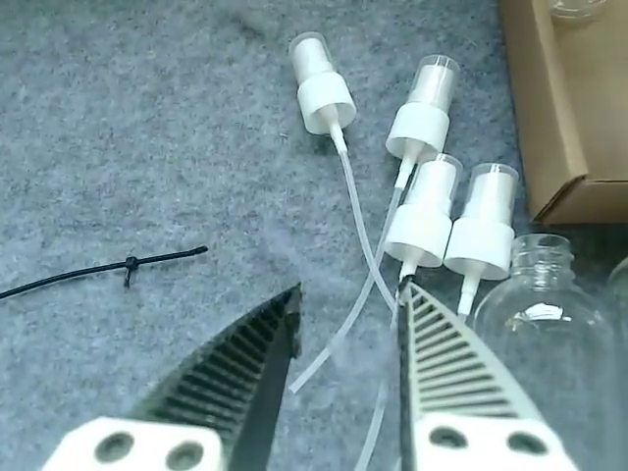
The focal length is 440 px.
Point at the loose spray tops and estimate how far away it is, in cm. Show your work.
Pixel: (432, 210)
Endpoints: (409, 264), (445, 155)
Span in the image = sqrt((445 - 409)^2 + (264 - 155)^2) = 115 px
True span: about 4.6 cm
Distance = focal length * true span / span in the image = 440 * 4.6 / 115 = 17.6 cm
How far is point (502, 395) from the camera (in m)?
0.085
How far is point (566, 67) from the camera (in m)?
0.192
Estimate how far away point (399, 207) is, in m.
0.168
